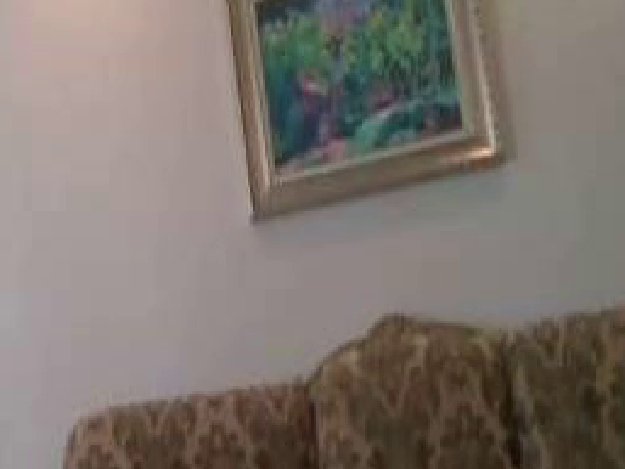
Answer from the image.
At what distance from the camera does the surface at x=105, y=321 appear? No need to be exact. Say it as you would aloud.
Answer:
Two hundred sixty centimetres
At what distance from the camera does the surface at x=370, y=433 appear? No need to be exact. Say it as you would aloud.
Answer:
Two hundred twenty-two centimetres
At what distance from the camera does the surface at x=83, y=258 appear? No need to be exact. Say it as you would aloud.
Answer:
Two hundred sixty-three centimetres
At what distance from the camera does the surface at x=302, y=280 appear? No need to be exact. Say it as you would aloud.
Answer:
Two hundred sixty centimetres
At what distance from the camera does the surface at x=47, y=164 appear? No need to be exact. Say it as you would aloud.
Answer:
Two hundred sixty-nine centimetres
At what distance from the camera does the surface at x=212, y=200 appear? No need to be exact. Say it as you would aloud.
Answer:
Two hundred sixty-five centimetres
